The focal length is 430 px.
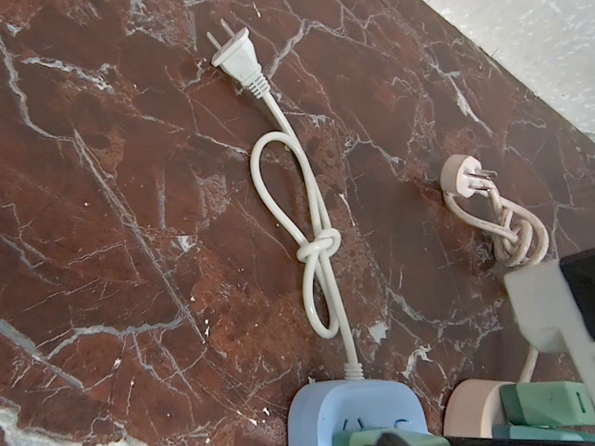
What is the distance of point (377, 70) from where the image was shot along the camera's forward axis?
44.9 centimetres

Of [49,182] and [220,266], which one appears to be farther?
[220,266]

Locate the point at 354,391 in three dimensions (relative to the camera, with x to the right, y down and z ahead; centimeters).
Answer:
(3.0, 9.6, 28.5)

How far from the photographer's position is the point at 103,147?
23.6cm

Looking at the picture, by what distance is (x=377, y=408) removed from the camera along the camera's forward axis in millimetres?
295

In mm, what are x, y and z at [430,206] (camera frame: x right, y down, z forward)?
(114, -15, 450)

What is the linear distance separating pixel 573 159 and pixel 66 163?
68.4 cm

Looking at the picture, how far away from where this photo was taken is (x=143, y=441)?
216 millimetres

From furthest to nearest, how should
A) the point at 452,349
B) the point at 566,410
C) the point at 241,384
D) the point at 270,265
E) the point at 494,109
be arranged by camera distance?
the point at 494,109
the point at 452,349
the point at 566,410
the point at 270,265
the point at 241,384

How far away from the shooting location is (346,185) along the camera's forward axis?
0.377 metres

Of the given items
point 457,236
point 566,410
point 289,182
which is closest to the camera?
point 289,182

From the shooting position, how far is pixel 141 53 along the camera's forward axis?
27.0 cm

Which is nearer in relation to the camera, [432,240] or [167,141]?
[167,141]

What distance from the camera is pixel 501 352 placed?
0.465 metres

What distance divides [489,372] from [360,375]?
17.6 cm

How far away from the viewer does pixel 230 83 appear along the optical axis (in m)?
0.317

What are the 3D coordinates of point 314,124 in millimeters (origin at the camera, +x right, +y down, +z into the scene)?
(9, -76, 369)

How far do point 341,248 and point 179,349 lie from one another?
158mm

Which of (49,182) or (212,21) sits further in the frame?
(212,21)

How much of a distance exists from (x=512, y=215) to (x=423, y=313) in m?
0.146

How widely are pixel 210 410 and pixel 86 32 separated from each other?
0.755 ft

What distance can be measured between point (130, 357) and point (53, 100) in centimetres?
14.6

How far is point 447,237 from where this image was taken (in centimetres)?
45.4
